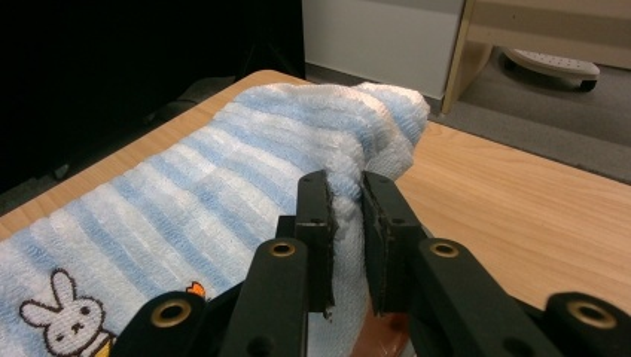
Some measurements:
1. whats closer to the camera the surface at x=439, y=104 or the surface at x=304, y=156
The closer one is the surface at x=304, y=156.
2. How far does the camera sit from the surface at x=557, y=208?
Somewhere near 10.9in.
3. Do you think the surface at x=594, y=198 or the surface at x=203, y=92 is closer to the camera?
Going with the surface at x=594, y=198.
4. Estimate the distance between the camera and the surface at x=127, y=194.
Approximately 5.0in.
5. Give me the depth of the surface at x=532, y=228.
Approximately 10.5in.
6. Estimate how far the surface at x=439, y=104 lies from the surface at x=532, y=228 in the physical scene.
Around 47.6in.
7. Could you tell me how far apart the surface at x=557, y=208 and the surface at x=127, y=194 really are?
My estimate is 12.7in.
